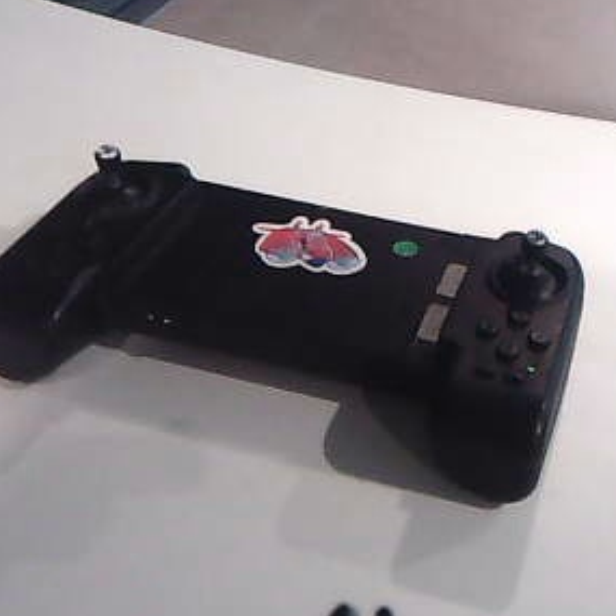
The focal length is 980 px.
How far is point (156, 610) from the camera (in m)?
0.298
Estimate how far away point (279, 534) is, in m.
0.321
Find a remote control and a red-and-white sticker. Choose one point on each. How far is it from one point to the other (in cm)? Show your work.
Remote control: pixel (448, 318), depth ≈ 35.3 cm
Red-and-white sticker: pixel (318, 247), depth ≈ 39.4 cm
Offset across the image ≈ 5.8 cm
Depth offset = 39.4 − 35.3 = 4.1 cm
Distance = √(offset across the image² + depth offset²) = √(5.8² + 4.1²) = 7.1 cm
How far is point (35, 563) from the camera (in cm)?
30.9
